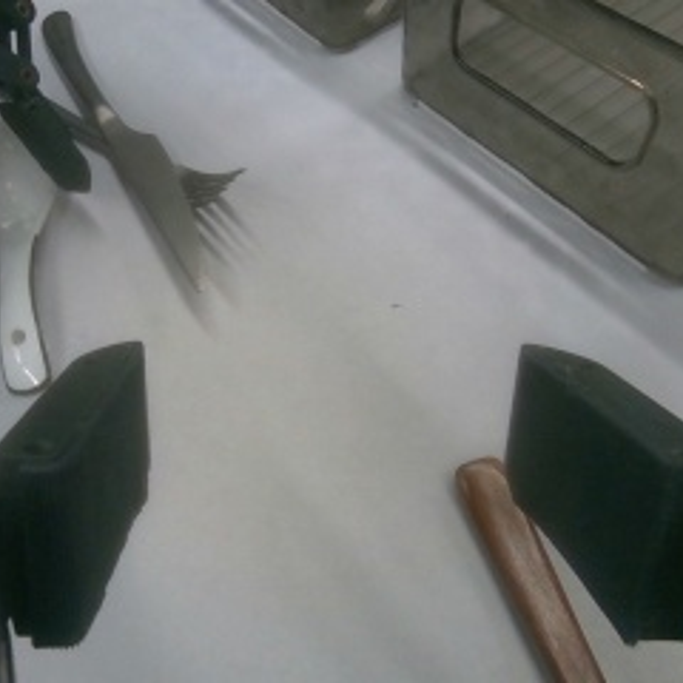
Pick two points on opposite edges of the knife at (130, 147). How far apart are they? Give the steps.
Actual size ≈ 2.0 cm
Opposite edges: (112, 160), (150, 135)
Size in pixels = √((150 − 112)² + (160 − 135)²) = 45 px
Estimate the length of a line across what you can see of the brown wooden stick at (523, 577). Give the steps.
Actual size ≈ 1.3 cm
Opposite edges: (505, 586), (549, 565)
Size in pixels = √((549 − 505)² + (586 − 565)²) = 49 px
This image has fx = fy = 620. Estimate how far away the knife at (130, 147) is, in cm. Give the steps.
Depth = focal length × actual size ÷ size in pixels = 620 × 2.0 ÷ 45 = 27.6 cm
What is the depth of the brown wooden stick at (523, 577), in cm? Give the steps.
Depth = focal length × actual size ÷ size in pixels = 620 × 1.3 ÷ 49 = 16.4 cm
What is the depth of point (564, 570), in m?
0.174
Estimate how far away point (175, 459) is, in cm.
20.9
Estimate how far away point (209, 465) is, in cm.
20.6
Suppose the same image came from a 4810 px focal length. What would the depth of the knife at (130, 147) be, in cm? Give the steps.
Depth = focal length × actual size ÷ size in pixels = 4810 × 2.0 ÷ 45 = 213.8 cm
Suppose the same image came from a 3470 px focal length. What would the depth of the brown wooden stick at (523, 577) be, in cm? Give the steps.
Depth = focal length × actual size ÷ size in pixels = 3470 × 1.3 ÷ 49 = 92.1 cm
